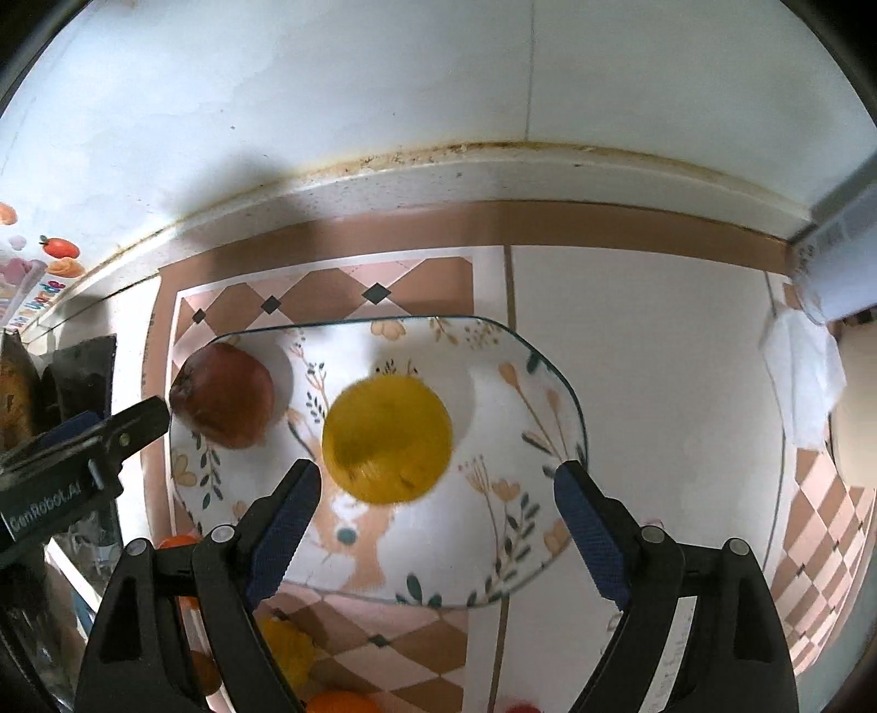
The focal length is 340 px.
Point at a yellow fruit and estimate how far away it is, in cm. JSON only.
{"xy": [388, 426], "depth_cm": 13.5}
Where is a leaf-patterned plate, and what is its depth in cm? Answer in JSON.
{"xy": [488, 528], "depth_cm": 17.4}
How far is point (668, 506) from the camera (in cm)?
16.6
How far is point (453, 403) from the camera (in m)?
0.188
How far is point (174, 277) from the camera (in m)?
0.248
